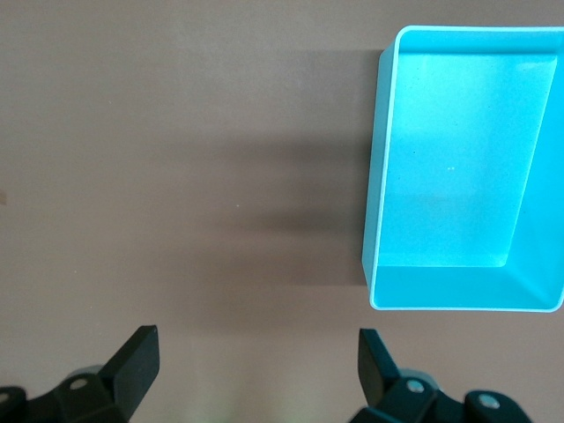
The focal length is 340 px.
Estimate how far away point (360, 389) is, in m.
0.598
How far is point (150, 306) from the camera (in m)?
0.547
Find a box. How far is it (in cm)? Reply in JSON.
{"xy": [458, 176], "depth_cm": 47.5}
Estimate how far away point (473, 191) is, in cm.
48.1
